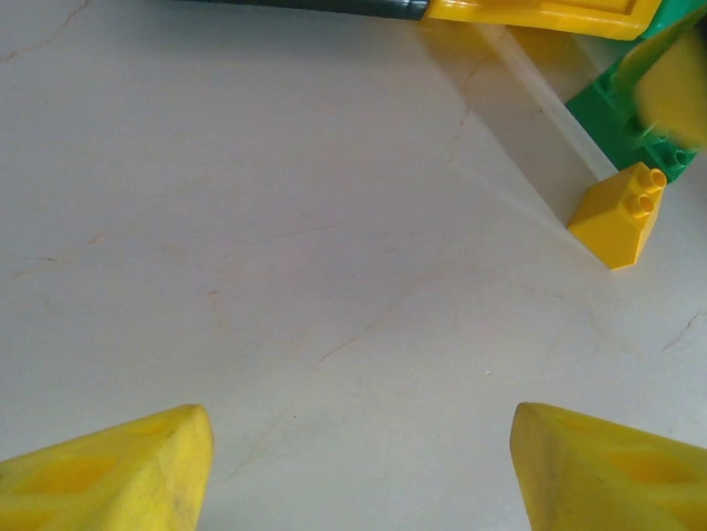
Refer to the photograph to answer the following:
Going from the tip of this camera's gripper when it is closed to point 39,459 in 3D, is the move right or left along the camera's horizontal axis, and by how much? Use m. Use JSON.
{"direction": "left", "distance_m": 0.052}

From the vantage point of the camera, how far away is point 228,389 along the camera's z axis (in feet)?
0.479

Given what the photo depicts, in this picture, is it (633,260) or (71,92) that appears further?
(633,260)

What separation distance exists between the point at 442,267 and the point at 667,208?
0.477ft

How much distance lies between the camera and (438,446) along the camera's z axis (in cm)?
16.3

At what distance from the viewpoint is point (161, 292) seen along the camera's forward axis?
147 millimetres

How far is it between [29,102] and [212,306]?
95mm

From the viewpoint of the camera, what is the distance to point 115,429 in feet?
0.260

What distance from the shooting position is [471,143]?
0.663ft

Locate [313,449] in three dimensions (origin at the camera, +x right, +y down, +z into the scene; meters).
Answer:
(-0.014, 0.064, 0.150)

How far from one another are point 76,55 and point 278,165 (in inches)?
3.23

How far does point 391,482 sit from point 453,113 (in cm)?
16.0

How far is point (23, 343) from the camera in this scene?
132 mm

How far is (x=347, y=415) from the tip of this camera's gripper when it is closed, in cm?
6.6

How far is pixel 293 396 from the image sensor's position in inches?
5.98

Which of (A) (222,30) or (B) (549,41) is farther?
(B) (549,41)

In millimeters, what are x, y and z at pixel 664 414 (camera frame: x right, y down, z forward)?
(144, 69, 199)

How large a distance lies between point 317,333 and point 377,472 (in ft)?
0.177

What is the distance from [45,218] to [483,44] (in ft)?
0.684

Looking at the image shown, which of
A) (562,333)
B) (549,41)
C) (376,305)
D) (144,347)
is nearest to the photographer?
(144,347)

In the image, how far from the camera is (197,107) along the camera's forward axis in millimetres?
166

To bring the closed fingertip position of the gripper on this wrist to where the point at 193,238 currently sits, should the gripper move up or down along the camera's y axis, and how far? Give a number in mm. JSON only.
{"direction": "up", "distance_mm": 44}

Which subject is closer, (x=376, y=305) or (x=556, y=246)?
(x=376, y=305)

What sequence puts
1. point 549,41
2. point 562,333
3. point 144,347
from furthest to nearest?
1. point 549,41
2. point 562,333
3. point 144,347

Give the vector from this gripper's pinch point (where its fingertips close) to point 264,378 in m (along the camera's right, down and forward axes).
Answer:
(-0.033, 0.005, 0.057)

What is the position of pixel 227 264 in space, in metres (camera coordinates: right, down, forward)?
(-0.046, 0.000, 0.156)

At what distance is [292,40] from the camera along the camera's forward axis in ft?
0.611
